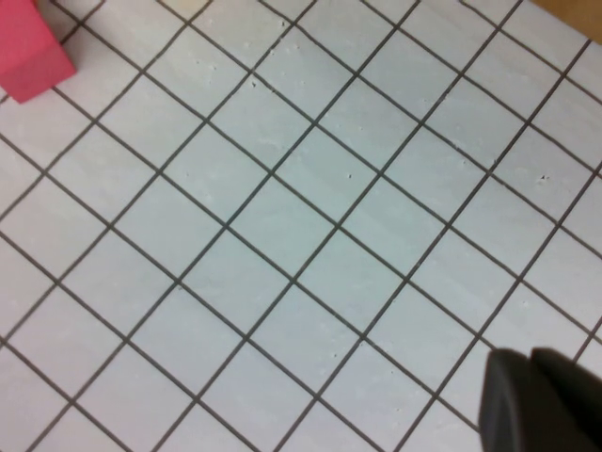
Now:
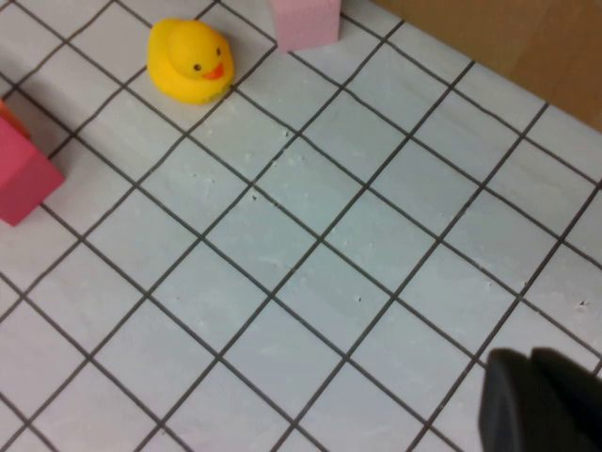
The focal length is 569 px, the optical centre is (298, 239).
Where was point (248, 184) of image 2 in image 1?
[248, 71]
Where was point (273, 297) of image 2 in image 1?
[273, 174]
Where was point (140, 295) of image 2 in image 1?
[153, 172]
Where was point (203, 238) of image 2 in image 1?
[208, 121]
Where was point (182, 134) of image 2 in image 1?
[184, 23]
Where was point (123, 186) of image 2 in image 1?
[131, 73]
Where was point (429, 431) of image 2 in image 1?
[408, 285]
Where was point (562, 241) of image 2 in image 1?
[529, 124]
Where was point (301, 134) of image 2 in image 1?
[296, 23]
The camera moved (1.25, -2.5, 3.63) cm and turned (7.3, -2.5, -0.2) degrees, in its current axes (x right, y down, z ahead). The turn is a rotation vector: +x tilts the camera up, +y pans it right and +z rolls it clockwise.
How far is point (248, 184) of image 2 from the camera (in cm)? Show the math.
Same point in image 1: (248, 71)
Lens distortion: small
With the camera's turn undone = (248, 71) rotated by (-7.3, 2.5, 0.2) degrees = (274, 148)
Parallax in y = 148 − 184 = -36 px
Pixels from centre = 148 − 239 = -91 px
Depth = (focal length × move down − pixels from centre × move ahead) / parallax = (569 × (-2.5) − (-91) × 3.63) / (-36) = (-1422.5 − (-330.33)) / (-36) = -1092.17 / (-36) = 30.3 cm
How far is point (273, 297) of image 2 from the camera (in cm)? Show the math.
Same point in image 1: (273, 174)
Lens distortion: small
With the camera's turn undone = (273, 174) rotated by (-7.3, 2.5, 0.2) degrees = (298, 247)
Parallax in y = 247 − 297 = -50 px
Pixels from centre = 247 − 239 = 8 px
Depth = (focal length × move down − pixels from centre × move ahead) / parallax = (569 × (-2.5) − 8 × 3.63) / (-50) = (-1422.5 − 29.04) / (-50) = -1451.54 / (-50) = 29.0 cm
